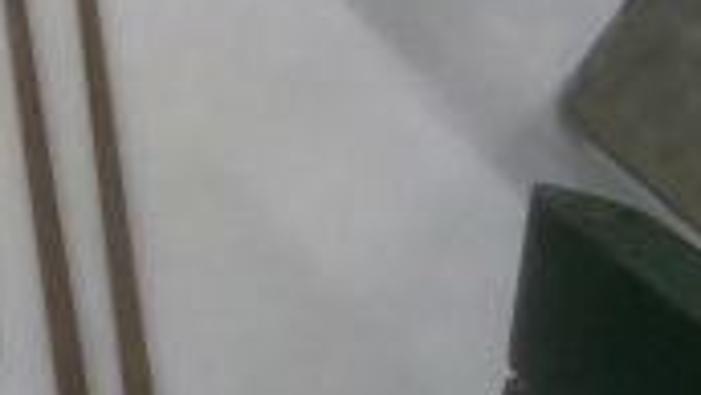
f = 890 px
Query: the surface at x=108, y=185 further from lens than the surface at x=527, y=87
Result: no
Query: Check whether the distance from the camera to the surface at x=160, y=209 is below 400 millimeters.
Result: yes
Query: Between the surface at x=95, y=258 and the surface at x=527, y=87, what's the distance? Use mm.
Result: approximately 116 millimeters
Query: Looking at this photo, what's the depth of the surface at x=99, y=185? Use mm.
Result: approximately 204 millimeters
